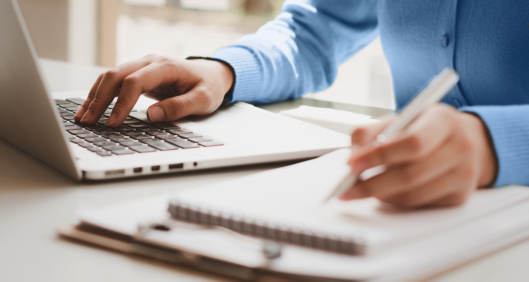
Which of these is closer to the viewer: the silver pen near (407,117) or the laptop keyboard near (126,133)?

The silver pen.

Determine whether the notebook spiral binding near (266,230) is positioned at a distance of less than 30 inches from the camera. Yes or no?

Yes.

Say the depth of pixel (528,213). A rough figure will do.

48 centimeters.

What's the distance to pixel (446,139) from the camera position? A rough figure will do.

48 centimeters.

